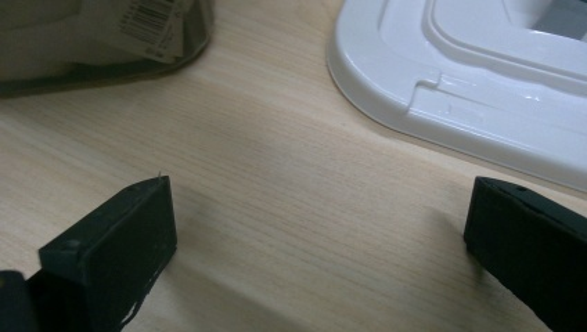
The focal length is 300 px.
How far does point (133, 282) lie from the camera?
0.208ft

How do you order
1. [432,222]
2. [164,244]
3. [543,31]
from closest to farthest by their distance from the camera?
[164,244], [432,222], [543,31]

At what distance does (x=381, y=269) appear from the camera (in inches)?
3.65

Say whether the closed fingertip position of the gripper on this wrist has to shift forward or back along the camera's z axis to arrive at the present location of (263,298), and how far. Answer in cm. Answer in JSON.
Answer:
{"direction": "back", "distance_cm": 2.3}

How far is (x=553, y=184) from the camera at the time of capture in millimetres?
104

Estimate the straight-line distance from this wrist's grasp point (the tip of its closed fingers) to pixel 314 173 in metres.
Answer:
0.007

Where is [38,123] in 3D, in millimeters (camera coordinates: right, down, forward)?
(-100, -17, 117)

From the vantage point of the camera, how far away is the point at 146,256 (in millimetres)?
68

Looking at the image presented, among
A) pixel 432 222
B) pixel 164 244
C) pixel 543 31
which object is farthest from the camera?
pixel 543 31

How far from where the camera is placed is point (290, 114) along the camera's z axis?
11.8cm

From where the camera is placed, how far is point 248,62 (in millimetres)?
130

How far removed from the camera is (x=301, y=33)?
13.7 centimetres

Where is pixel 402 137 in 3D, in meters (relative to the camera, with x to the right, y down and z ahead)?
(0.041, -0.011, 0.113)

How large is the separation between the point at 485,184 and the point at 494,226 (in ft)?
0.034

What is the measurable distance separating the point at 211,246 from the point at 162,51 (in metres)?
0.077

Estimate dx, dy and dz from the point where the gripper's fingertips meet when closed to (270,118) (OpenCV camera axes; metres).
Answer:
(-0.017, -0.025, 0.005)

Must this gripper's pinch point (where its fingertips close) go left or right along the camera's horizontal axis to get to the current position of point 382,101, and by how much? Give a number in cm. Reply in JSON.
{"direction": "right", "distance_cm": 2.4}

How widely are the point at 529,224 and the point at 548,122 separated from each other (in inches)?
2.45

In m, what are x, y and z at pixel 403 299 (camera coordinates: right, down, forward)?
(0.033, 0.040, 0.089)

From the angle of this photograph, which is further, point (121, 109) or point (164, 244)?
point (121, 109)

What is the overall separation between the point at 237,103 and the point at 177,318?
7.8cm

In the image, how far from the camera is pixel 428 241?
9.6cm

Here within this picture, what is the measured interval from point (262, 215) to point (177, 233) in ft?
0.092

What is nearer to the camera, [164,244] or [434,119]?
[164,244]

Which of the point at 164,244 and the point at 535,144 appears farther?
the point at 535,144

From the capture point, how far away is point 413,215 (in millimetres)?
100

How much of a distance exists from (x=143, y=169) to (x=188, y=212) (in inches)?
0.98
